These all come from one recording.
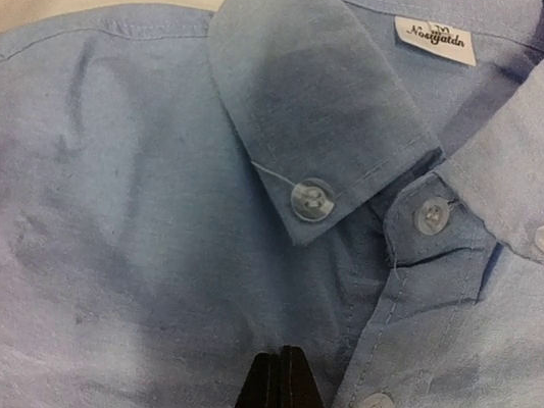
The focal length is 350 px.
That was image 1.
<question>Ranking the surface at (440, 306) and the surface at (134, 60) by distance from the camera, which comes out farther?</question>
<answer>the surface at (134, 60)</answer>
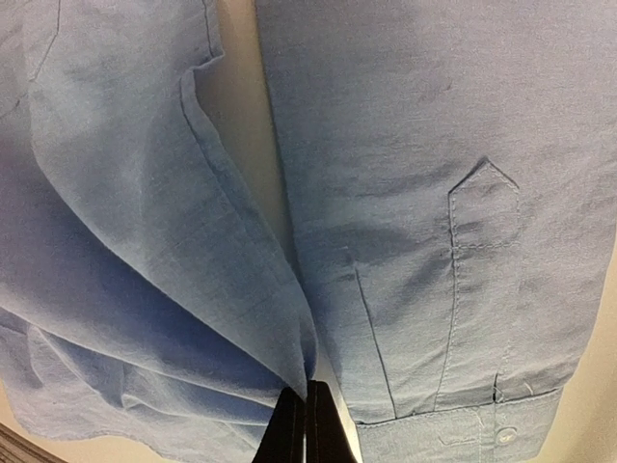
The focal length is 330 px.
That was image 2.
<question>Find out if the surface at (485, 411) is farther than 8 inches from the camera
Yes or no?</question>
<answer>no</answer>
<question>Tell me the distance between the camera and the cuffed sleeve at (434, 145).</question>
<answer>4.1 inches</answer>
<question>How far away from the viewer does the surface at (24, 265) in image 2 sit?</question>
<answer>5.0 inches</answer>
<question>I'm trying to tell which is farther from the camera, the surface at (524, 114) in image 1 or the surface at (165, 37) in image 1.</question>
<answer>the surface at (165, 37) in image 1</answer>
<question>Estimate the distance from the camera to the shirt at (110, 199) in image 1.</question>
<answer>4.2 inches</answer>
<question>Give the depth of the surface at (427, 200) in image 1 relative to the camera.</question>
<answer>3.7 inches</answer>
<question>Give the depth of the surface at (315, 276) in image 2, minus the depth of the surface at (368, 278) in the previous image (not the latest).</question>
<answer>1.0 inches</answer>
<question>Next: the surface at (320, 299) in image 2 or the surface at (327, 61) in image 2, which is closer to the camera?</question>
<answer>the surface at (327, 61) in image 2</answer>
